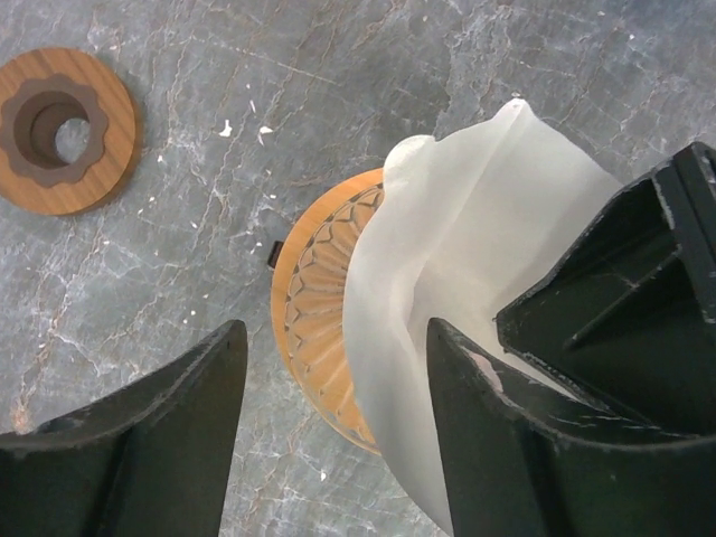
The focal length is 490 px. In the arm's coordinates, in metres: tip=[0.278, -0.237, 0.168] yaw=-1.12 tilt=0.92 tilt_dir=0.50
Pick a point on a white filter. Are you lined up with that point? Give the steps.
White filter: at (499, 190)
Spot straight below the gripper: (343, 320)
Error right in the picture ≈ 0.052 m
Error up in the picture ≈ 0.044 m
Picture right, in the arm's axes = (cos(yaw), sin(yaw)) = (cos(-1.12), sin(-1.12)) = (0.436, -0.900)
Picture up, in the arm's axes = (-sin(yaw), cos(yaw)) = (0.900, 0.436)
Move = error right · picture right + error up · picture up = 0.052 · (0.436, -0.900) + 0.044 · (0.900, 0.436) = (0.062, -0.028) m
Target = tip + move = (0.278, -0.237) + (0.062, -0.028) = (0.340, -0.265) m
Distance to move = √(0.062² + (-0.028)²) = 0.068 m
Lined up (within 0.02 m)? 0.068 ≥ 0.02, so no
